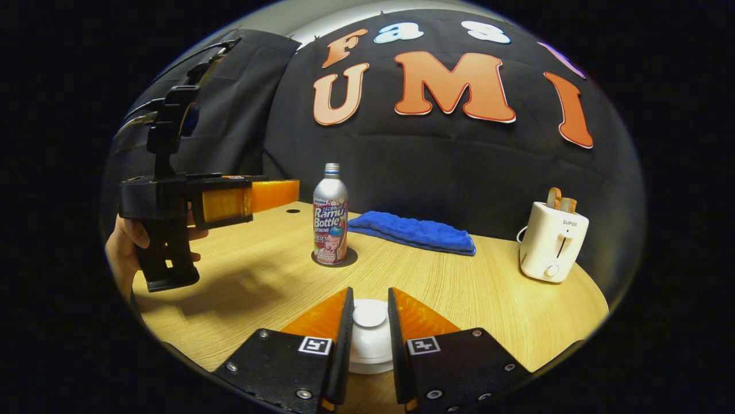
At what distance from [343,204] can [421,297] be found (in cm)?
21.3

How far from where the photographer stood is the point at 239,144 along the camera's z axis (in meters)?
0.709

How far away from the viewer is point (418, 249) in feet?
1.348

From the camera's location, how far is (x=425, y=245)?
420 mm

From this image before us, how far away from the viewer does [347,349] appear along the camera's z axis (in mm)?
71

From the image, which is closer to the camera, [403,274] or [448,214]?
[403,274]

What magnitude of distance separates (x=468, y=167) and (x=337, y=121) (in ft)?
1.624

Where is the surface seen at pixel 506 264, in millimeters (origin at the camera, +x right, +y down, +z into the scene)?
(312, 135, 313)

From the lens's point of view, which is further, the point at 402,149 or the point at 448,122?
the point at 402,149

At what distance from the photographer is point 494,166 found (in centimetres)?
39.1

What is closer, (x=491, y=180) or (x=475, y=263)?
(x=475, y=263)

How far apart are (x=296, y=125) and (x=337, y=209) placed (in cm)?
67.7

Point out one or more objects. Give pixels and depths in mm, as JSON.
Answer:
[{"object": "white teacup lid", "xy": [369, 336], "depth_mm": 92}]

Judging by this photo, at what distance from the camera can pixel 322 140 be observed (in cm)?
66.2

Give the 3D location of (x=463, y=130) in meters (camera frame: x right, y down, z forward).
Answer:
(0.258, -0.250, 0.407)

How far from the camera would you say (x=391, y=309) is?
11.3cm

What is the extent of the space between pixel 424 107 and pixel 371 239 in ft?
1.498

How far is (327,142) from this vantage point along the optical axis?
0.655m
